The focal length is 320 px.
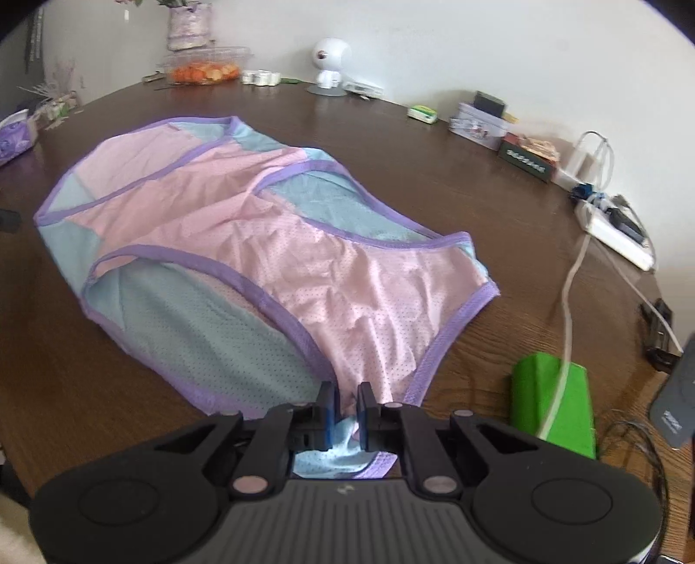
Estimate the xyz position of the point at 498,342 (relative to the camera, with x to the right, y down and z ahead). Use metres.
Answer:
(0.109, 0.021, 0.215)

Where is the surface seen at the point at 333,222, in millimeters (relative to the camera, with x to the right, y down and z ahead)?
(-12, -77, 265)

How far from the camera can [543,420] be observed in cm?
14.3

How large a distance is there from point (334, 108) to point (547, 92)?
417mm

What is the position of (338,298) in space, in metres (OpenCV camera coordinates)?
(-0.005, -0.009, 0.193)

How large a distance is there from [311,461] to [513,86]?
686 millimetres

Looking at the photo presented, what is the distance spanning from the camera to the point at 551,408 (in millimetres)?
146

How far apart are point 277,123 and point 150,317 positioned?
377 mm

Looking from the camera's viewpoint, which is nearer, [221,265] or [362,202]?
[221,265]

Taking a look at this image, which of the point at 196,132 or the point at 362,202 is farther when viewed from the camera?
the point at 196,132

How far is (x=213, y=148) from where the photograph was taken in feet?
1.09

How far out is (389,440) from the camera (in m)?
0.10

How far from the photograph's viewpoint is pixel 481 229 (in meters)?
0.31

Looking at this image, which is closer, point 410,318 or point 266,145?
point 410,318

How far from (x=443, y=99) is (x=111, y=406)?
0.72 meters

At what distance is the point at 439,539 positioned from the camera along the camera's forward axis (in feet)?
0.14

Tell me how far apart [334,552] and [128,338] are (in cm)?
18.6

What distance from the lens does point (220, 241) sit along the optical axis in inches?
9.04

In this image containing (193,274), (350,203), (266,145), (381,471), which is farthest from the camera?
(266,145)

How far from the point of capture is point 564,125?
1.451ft

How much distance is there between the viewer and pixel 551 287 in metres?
0.27

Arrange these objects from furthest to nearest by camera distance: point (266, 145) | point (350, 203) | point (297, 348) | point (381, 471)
point (266, 145), point (350, 203), point (297, 348), point (381, 471)

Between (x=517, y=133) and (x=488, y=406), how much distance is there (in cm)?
58.7
